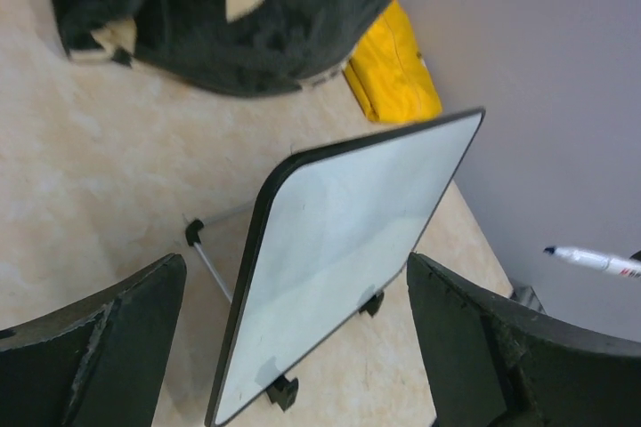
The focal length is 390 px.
**Looking at this wrist camera image, in which direction, left or right, would the whiteboard at column 350, row 196 have to be shifted to sit in line with the gripper?**
Left.

**Sideways direction to move the gripper away from the white marker at column 617, row 266?**
Left.

**Does the gripper overshoot the whiteboard at column 350, row 196 with its fingertips when it advances 4 centimetres in its pointing direction? Yes or no?**
No.

